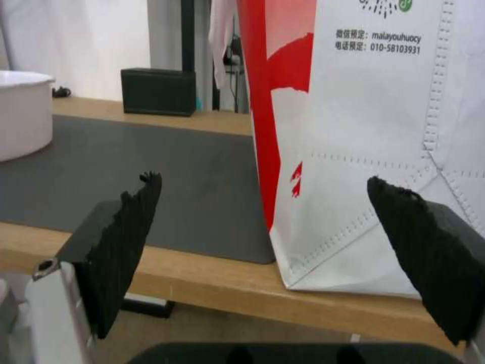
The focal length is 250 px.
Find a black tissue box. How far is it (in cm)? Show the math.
Location: (152, 91)
Opposite edges: (122, 89), (195, 93)
Apparent span = sqrt((195 - 122)**2 + (93 - 89)**2) = 73 px
Physical span ~ 21.3 cm
Distance from the camera = focal length * physical span / apparent span = 250 * 21.3 / 73 = 72.9 cm
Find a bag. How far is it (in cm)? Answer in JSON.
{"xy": [366, 87], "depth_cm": 17.7}
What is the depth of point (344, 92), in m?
0.180
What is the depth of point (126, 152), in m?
0.462
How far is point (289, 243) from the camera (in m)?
0.203
